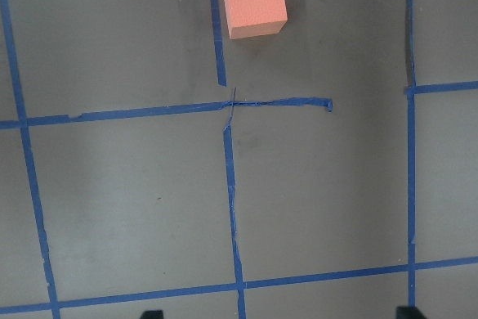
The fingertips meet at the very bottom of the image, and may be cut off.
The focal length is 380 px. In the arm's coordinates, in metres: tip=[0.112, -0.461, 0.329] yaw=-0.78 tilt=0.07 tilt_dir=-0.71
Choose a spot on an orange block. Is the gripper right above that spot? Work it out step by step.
Orange block: pixel (256, 5)
Going straight down, the gripper lands at: (241, 200)
Error right in the image ≈ 0.017 m
Error up in the image ≈ 0.216 m
Image right, in the arm's axes = (cos(yaw), sin(yaw)) = (cos(-0.78), sin(-0.78)) = (0.711, -0.703)
Image up, in the arm's axes = (-sin(yaw), cos(yaw)) = (0.703, 0.711)
Move = error right * image right + error up * image up = 0.017 * (0.711, -0.703) + 0.216 * (0.703, 0.711) = (0.164, 0.142) m
Target = tip + move = (0.112, -0.461) + (0.164, 0.142) = (0.276, -0.319) m
Distance to move = sqrt(0.164^2 + 0.142^2) = 0.217 m
Lined up (within 0.02 m)? 0.217 >= 0.02, so no
